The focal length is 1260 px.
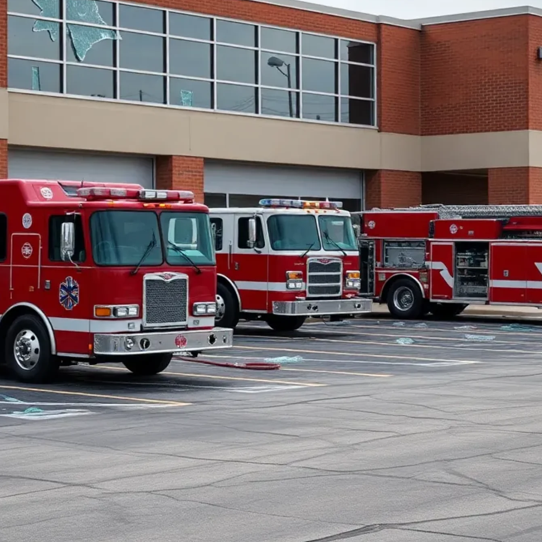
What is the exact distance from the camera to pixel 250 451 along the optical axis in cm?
1088

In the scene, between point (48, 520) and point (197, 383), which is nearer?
point (48, 520)

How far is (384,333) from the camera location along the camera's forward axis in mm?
25741

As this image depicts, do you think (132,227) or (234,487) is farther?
(132,227)

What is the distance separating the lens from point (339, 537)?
755cm

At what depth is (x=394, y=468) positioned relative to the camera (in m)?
9.88

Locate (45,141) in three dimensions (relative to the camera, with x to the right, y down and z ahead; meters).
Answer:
(-5.18, -2.99, 28.98)

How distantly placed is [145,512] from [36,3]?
892 inches

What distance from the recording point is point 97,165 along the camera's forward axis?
30.7 metres

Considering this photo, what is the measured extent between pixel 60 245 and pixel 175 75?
54.4ft

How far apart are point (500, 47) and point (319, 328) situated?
13498mm

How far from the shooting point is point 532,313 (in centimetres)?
3244

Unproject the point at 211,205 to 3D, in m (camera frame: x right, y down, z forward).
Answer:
(-1.61, -1.77, 33.94)

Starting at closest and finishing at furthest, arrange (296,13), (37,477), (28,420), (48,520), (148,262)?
(48,520) → (37,477) → (28,420) → (148,262) → (296,13)

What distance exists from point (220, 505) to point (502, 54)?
30.4 metres

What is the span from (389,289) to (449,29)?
428 inches

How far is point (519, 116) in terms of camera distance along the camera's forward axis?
3672 centimetres

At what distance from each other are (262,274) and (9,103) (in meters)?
8.07

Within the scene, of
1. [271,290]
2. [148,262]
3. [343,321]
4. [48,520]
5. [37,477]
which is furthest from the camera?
[343,321]

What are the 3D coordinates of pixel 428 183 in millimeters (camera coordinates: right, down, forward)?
(5280, -2932, 42074)

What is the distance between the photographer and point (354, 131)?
36.7 metres

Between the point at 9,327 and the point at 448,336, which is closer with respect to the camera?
the point at 9,327

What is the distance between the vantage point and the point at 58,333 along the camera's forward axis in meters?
16.1
